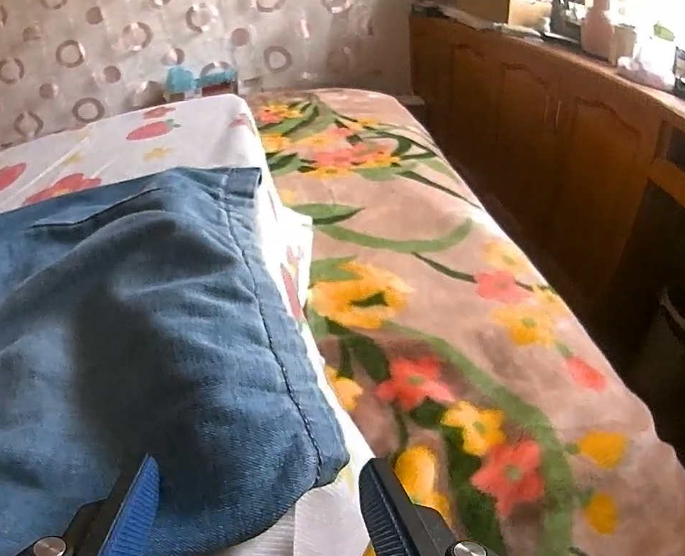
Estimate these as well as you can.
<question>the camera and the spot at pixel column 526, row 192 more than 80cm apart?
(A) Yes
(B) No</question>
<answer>A</answer>
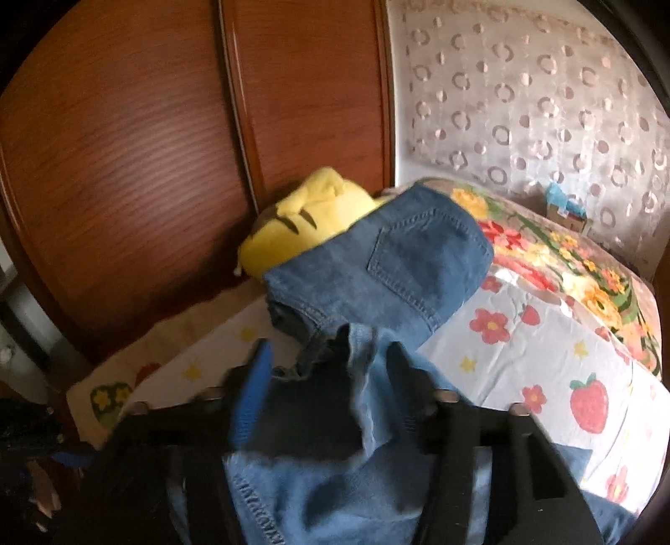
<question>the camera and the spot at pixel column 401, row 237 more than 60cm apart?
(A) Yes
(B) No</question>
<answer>B</answer>
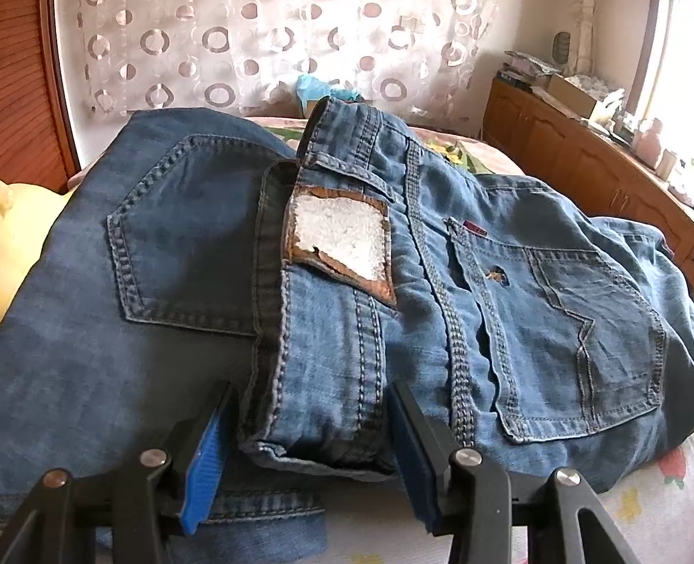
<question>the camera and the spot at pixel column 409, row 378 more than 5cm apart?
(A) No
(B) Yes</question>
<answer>B</answer>
